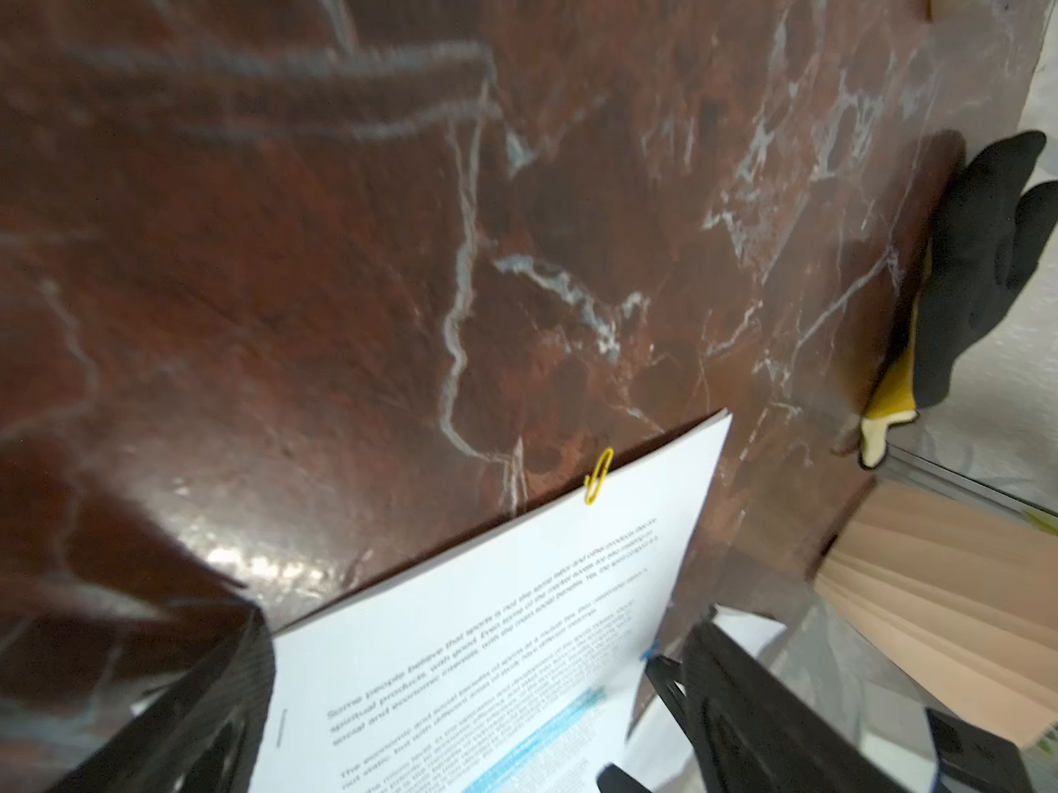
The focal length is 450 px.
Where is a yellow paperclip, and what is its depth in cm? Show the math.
Position in the image: (596, 477)
Edge pixels: (585, 502), (607, 448)
Size in the image = sqrt((607 - 585)^2 + (502 - 448)^2) = 58 px
Physical size ≈ 1.9 cm
Depth = focal length * physical size / size in the image = 450 * 1.9 / 58 = 14.7 cm
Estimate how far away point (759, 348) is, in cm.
18.6
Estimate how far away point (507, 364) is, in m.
0.107
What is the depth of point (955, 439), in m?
0.608
